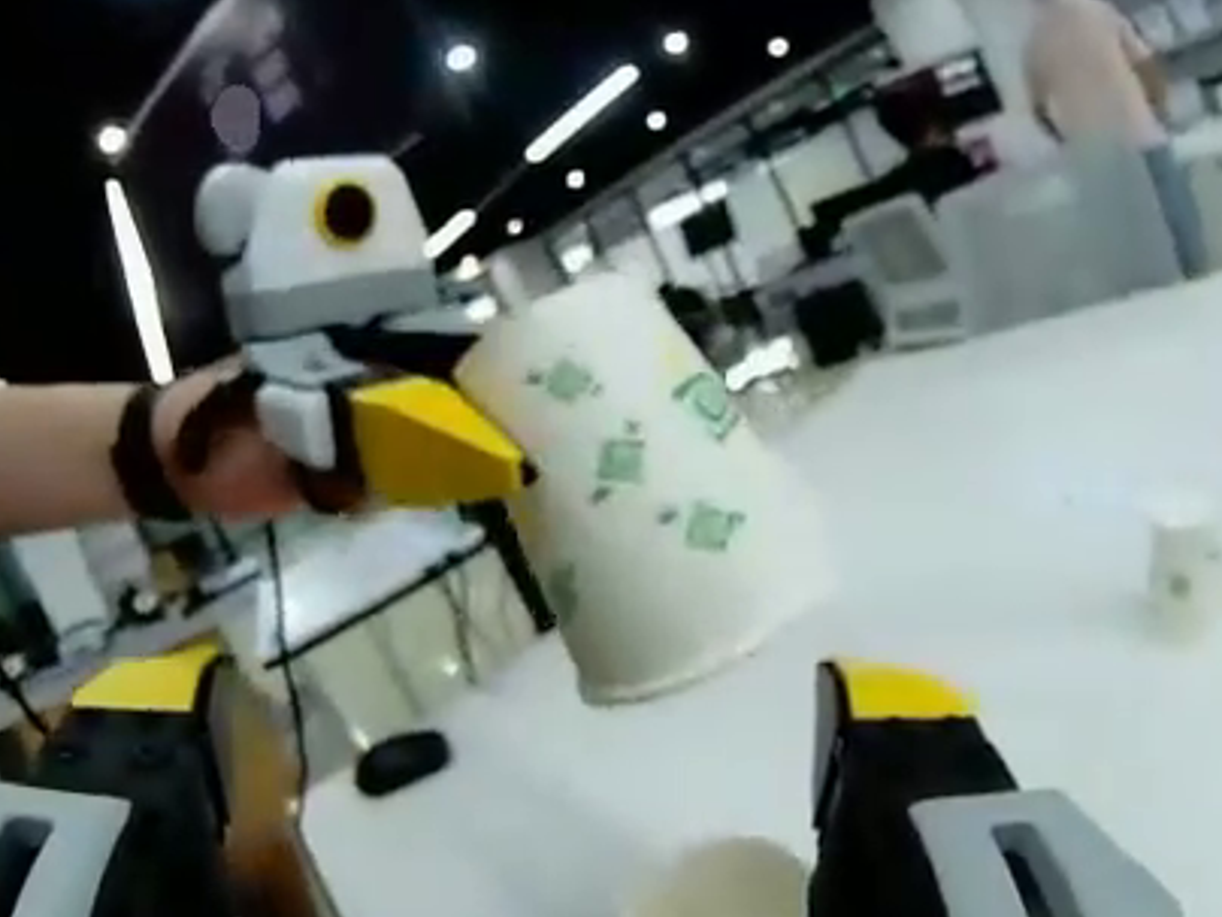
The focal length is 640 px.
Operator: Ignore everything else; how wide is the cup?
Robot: 5.4 centimeters
